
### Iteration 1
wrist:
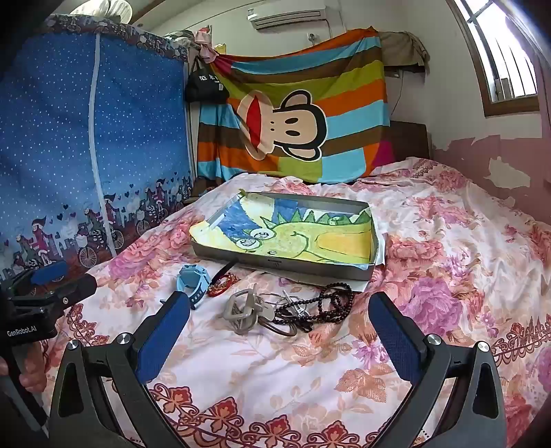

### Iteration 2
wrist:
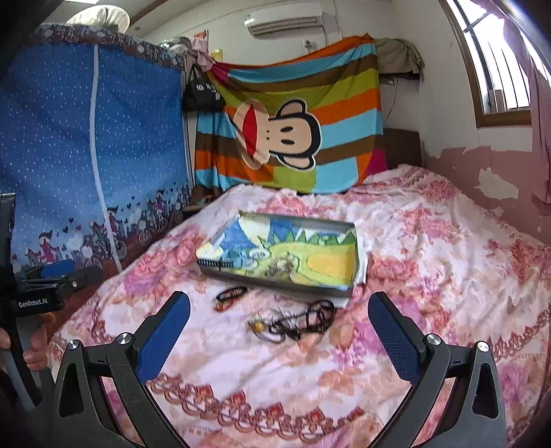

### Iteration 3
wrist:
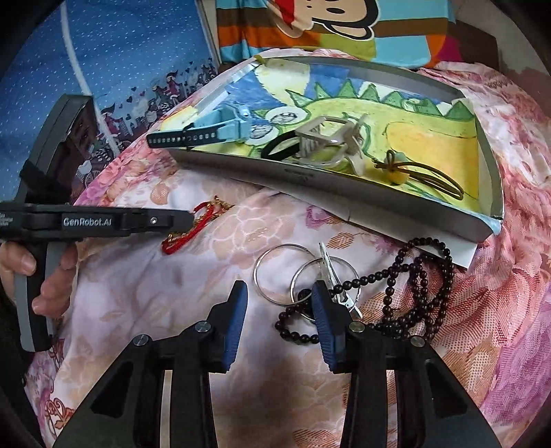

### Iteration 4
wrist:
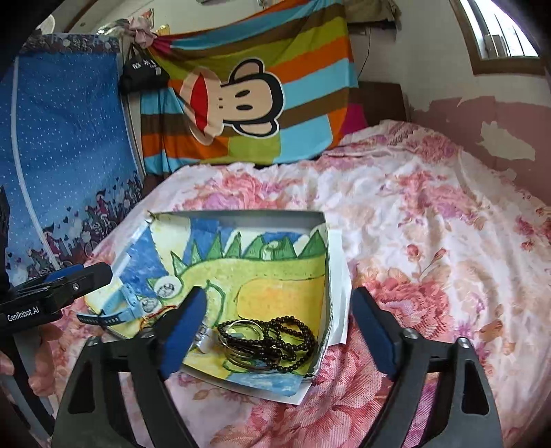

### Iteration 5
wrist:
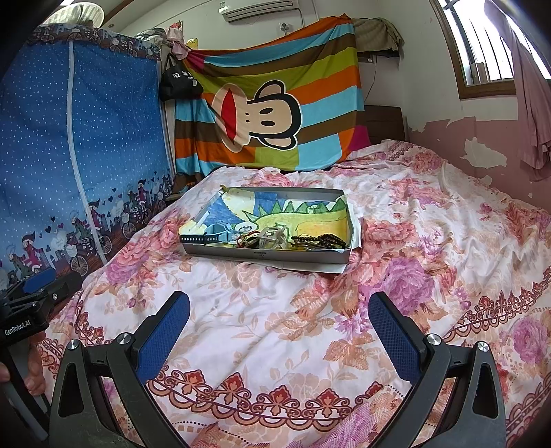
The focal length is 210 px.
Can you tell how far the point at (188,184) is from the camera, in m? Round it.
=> roughly 1.36 meters
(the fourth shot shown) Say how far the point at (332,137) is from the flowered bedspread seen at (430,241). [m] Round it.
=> roughly 0.90 meters
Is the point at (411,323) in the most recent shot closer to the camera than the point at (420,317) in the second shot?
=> yes
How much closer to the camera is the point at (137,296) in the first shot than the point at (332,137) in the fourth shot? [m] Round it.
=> 0.75 meters
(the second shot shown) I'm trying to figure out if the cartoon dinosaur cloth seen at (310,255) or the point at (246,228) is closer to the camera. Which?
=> the cartoon dinosaur cloth seen at (310,255)
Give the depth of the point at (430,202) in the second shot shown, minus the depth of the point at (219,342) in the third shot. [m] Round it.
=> 0.85 meters
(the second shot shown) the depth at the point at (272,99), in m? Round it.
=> roughly 1.51 meters
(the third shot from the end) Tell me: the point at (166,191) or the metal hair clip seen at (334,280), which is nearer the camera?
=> the metal hair clip seen at (334,280)
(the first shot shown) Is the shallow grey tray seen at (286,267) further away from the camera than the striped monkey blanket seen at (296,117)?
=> no
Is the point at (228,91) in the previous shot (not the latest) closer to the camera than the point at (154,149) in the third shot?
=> no
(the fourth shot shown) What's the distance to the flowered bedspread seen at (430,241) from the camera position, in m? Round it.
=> roughly 0.30 meters
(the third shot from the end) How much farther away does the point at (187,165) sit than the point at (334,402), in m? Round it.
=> roughly 0.14 meters
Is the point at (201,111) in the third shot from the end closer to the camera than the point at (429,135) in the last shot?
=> yes
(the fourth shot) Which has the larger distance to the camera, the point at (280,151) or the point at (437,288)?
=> the point at (280,151)
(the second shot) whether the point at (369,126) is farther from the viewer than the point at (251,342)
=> yes
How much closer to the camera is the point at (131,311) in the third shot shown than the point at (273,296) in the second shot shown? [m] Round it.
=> 0.28 meters
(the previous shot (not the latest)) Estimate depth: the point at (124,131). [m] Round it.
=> roughly 0.94 meters
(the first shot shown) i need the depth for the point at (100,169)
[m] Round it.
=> roughly 0.67 meters
